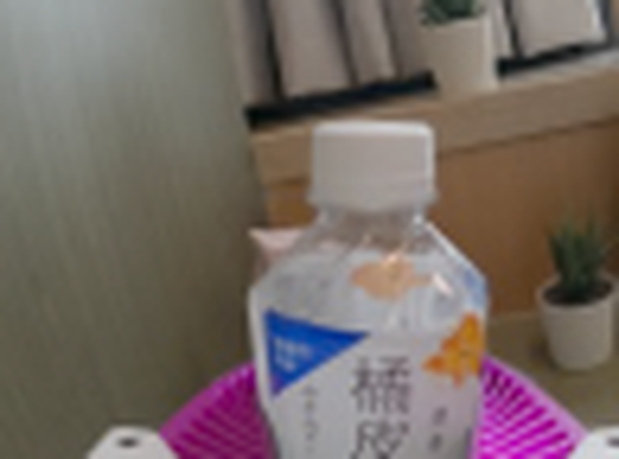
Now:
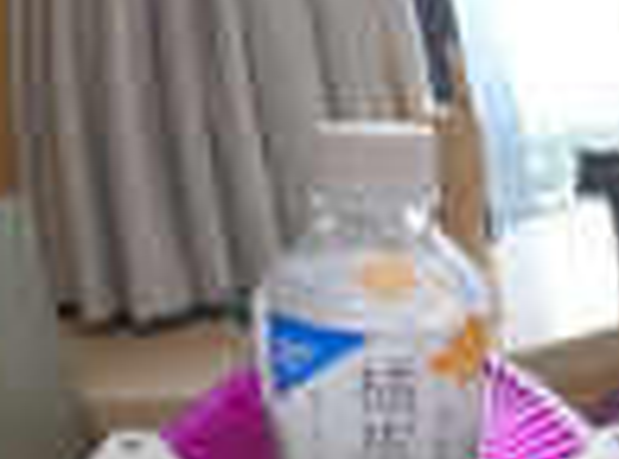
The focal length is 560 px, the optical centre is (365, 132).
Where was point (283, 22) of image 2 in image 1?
out of view
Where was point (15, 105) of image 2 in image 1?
out of view
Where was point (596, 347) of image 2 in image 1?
out of view
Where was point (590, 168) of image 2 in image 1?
out of view
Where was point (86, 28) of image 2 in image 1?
out of view
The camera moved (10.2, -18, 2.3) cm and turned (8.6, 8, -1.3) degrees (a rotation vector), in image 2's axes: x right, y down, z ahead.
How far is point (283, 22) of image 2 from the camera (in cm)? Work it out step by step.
Same point in image 1: out of view, so can't triangulate
Depth ≈ 73.1 cm
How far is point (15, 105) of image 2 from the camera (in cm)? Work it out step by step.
Same point in image 1: out of view, so can't triangulate
Depth ≈ 76.6 cm
